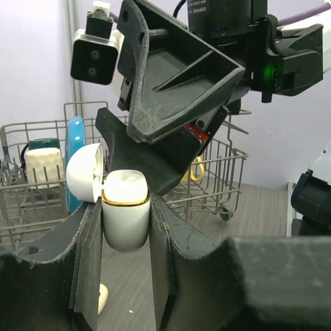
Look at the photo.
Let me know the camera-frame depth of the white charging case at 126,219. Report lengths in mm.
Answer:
118 mm
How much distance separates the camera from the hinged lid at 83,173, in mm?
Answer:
119 mm
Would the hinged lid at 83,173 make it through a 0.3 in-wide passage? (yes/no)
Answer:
no
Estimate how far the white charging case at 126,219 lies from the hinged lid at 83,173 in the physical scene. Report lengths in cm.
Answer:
2.7 cm
